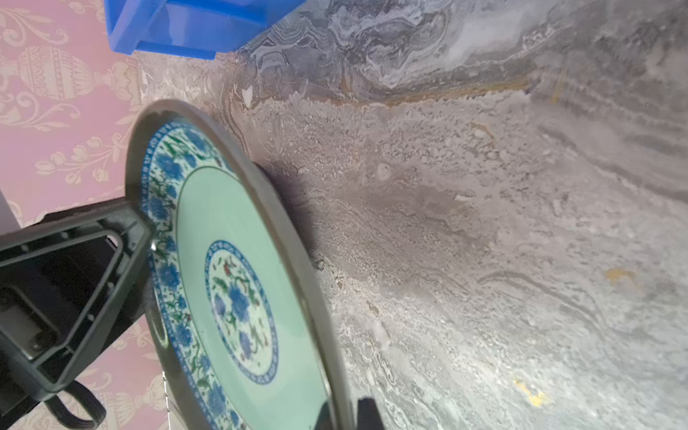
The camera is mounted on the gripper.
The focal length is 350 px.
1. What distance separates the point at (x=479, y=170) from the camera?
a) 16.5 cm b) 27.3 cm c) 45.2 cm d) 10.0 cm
a) 16.5 cm
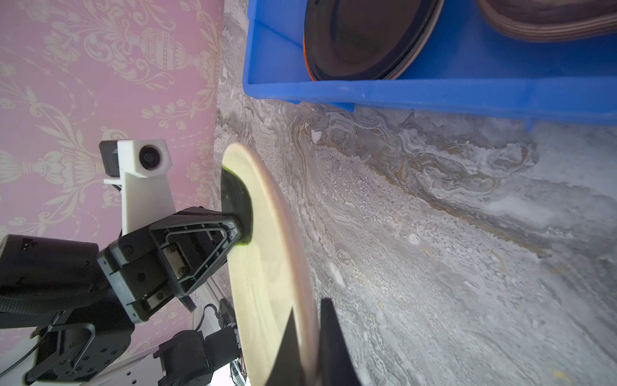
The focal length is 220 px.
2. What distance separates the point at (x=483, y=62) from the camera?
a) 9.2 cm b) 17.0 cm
b) 17.0 cm
